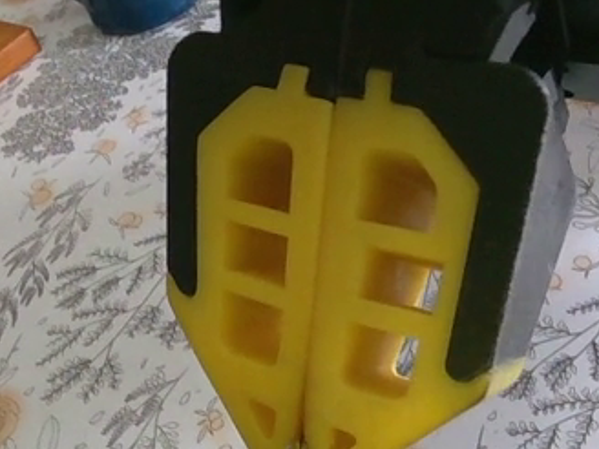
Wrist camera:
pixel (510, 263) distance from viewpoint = 8.4 cm
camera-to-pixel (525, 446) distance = 25.0 cm
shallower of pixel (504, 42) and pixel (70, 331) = pixel (504, 42)
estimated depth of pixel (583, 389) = 26.1 cm
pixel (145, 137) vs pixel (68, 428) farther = pixel (145, 137)
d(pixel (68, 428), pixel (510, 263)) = 24.5 cm
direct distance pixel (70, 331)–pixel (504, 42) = 27.8 cm
